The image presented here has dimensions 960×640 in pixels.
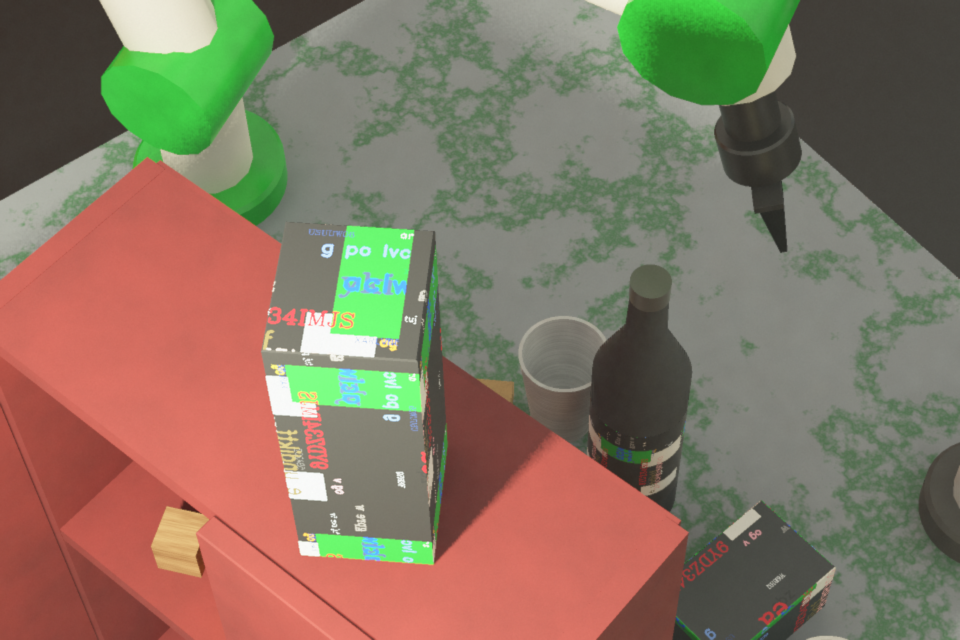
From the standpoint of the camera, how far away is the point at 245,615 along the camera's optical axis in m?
1.070

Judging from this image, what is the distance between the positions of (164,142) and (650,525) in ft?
2.591

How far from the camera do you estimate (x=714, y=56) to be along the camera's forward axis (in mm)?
1297

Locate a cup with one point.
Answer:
[560,366]

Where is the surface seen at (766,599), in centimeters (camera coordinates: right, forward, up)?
(22.1, 147.1, -21.5)

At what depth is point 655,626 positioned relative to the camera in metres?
1.076

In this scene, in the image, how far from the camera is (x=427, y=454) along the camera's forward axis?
932 millimetres

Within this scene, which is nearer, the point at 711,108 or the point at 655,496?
the point at 655,496

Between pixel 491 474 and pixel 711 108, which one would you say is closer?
pixel 491 474

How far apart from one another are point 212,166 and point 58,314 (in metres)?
0.626

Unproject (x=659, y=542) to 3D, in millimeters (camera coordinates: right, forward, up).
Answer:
(95, 1017, -118)

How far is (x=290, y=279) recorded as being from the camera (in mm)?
878

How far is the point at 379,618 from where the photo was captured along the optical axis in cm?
99.4

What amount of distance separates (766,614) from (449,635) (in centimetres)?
53.5

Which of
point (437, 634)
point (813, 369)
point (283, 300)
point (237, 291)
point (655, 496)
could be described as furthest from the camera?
point (813, 369)

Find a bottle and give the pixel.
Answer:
(641, 393)

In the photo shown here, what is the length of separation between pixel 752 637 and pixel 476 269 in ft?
1.500

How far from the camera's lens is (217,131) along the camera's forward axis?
164.6 centimetres

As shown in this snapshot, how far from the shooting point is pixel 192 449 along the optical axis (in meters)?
1.055
